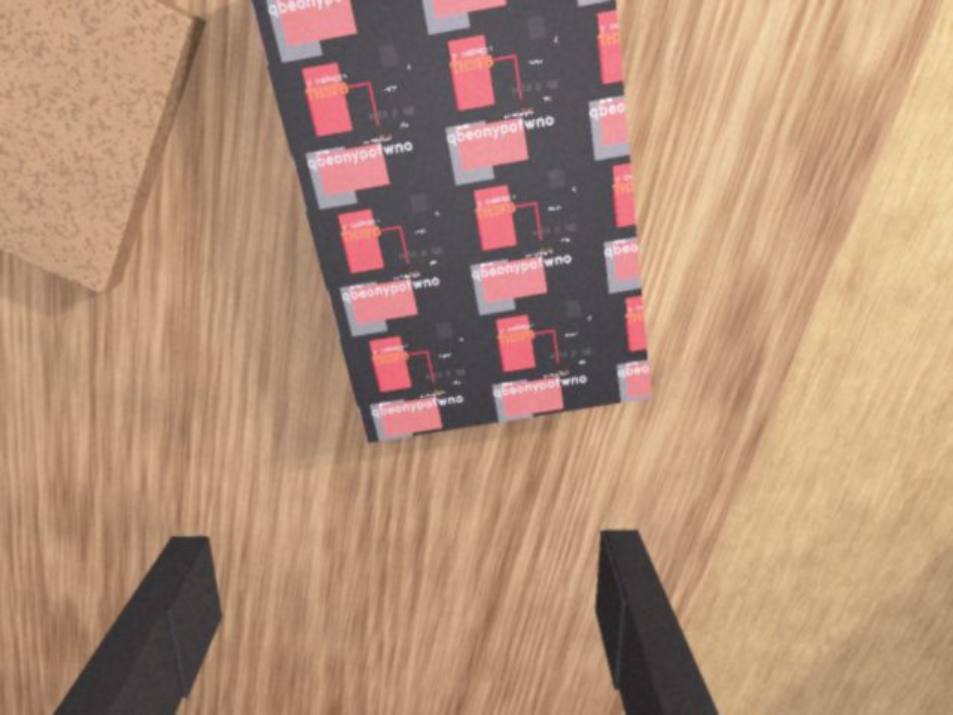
**Distance the end effector must still advance to draw even with the book in inches? Digits only.**
10.1

**find the forward offset of pixel (550, 195) from the fingertips along the gripper's axis
Measure in inches. Digits only.**
10.1

**With a tolerance of 2 inches, is the gripper pointed at the book? Return a boolean.**
true

**Teleop check — nudging the hand 6 inches forward, would it still be short of pixel (267, 173)? Return a boolean.**
true

**To center the gripper's aim on pixel (557, 9), which vertical direction in the camera picture?**
up

